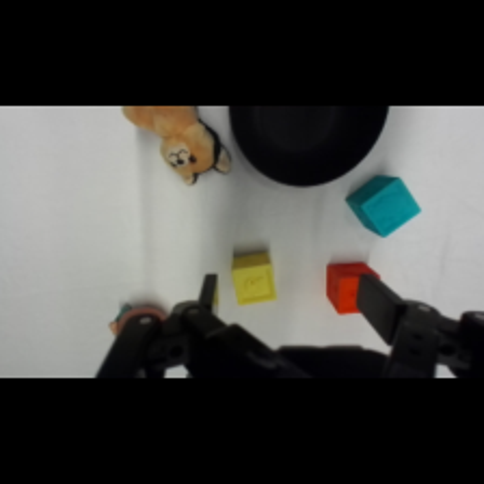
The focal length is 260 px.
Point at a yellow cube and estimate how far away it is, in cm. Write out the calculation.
Pixel: (253, 275)
Endpoints: (234, 282), (272, 276)
Size in pixels = √((272 − 234)² + (282 − 276)²) = 38 px
True size ≈ 5.4 cm
Depth = focal length × true size ÷ size in pixels = 260 × 5.4 ÷ 38 = 36.9 cm
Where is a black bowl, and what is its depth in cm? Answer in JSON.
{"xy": [290, 145], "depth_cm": 35.7}
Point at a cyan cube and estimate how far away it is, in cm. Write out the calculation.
Pixel: (383, 204)
Endpoints: (369, 184), (400, 226)
Size in pixels = √((400 − 369)² + (226 − 184)²) = 52 px
True size ≈ 6.7 cm
Depth = focal length × true size ÷ size in pixels = 260 × 6.7 ÷ 52 = 33.5 cm
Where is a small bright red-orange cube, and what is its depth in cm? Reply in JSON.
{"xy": [344, 279], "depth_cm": 36.3}
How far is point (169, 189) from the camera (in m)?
0.379
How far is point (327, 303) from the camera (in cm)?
43.1
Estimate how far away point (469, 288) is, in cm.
42.1
